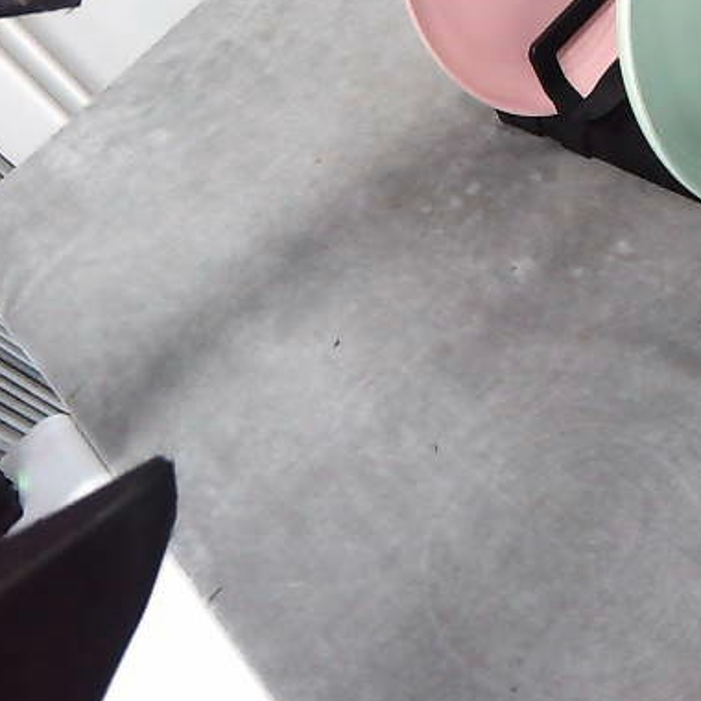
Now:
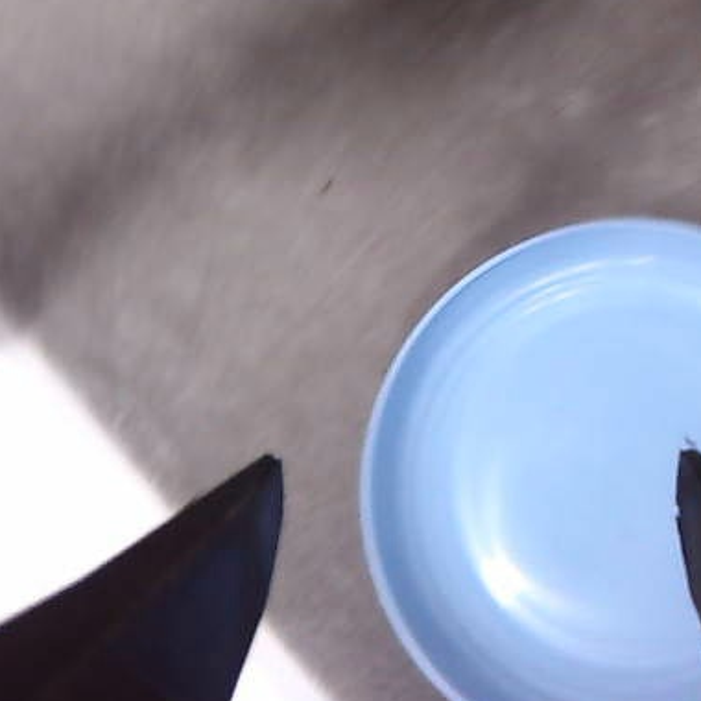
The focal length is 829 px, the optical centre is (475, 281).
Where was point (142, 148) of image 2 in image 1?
[209, 328]
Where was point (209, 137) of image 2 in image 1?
[257, 315]
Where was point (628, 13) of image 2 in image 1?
[561, 198]
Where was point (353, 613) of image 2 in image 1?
[332, 674]
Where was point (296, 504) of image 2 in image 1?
[295, 588]
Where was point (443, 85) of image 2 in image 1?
[426, 262]
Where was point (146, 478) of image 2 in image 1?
[186, 576]
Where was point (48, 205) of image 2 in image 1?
[138, 375]
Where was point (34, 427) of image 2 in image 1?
hidden
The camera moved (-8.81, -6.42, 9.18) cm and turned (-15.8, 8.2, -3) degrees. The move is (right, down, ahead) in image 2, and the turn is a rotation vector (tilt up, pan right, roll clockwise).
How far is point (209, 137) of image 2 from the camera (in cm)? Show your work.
Same point in image 1: (257, 315)
Lens distortion: small
With the camera's turn undone = (257, 315) rotated by (15.8, -8.2, 3) degrees = (119, 62)
Parallax in x = 119 - 209 = -90 px
Pixels from centre = 119 - 475 = -356 px
Depth = (focal length · move right - pixels from centre · move ahead) / parallax = (829 · (-8.81) - (-356) · 9.18) / (-90) = (-7303.49 - (-3268.08)) / (-90) = -4035.41 / (-90) = 44.8 cm
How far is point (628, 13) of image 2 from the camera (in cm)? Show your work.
Same point in image 1: (561, 198)
Lens distortion: small
With the camera's turn undone = (561, 198) rotated by (15.8, -8.2, 3) degrees = (454, -43)
Parallax in x = 454 - 628 = -174 px
Pixels from centre = 454 - 475 = -21 px
Depth = (focal length · move right - pixels from centre · move ahead) / parallax = (829 · (-8.81) - (-21) · 9.18) / (-174) = (-7303.49 - (-192.78)) / (-174) = -7110.71 / (-174) = 40.9 cm
